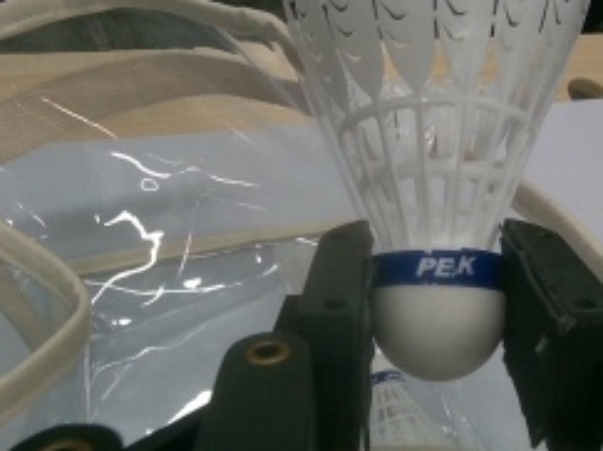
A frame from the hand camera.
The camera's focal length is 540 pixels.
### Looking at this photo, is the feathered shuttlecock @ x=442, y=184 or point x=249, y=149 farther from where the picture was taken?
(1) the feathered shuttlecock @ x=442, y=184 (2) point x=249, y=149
(2) point x=249, y=149

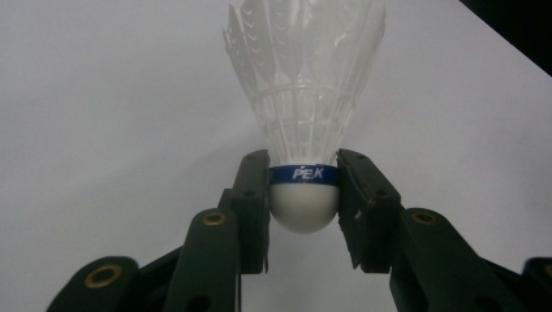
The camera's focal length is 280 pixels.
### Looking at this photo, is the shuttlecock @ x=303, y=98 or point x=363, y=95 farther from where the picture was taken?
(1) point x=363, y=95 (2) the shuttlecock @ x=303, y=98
(1) point x=363, y=95

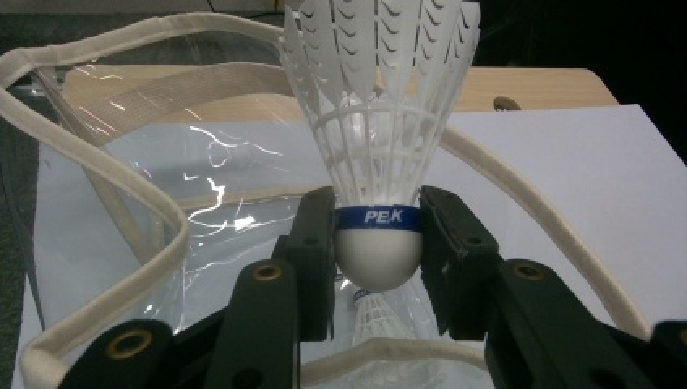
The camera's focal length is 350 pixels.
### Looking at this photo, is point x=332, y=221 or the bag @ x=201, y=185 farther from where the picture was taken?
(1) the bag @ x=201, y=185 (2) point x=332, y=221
(1) the bag @ x=201, y=185

